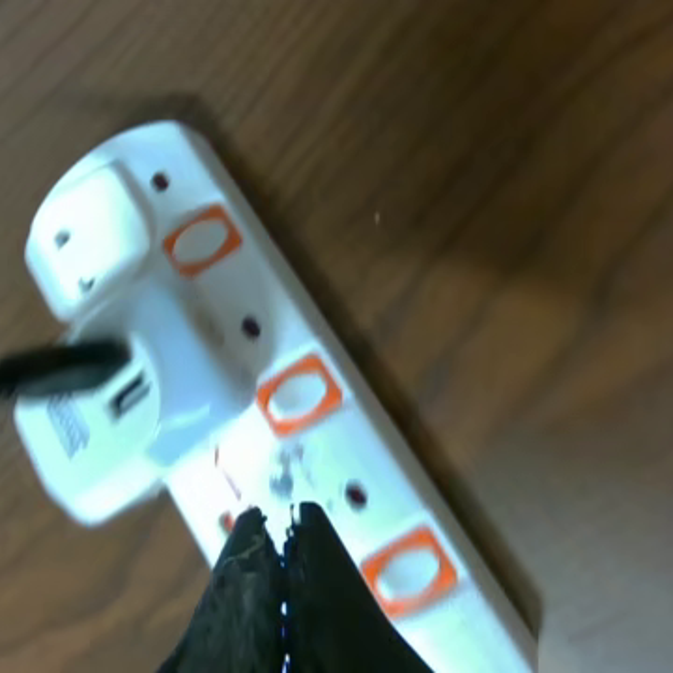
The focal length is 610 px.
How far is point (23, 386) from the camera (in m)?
0.130
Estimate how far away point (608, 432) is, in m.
0.154
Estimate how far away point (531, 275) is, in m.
0.161
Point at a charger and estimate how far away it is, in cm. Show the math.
Position in the image: (109, 436)
Edges: (41, 478), (212, 318)
Apparent size = sqrt((212 - 41)^2 + (478 - 318)^2) = 234 px
Physical size ≈ 6.5 cm
Distance = focal length * physical size / apparent size = 610 * 6.5 / 234 = 16.9 cm
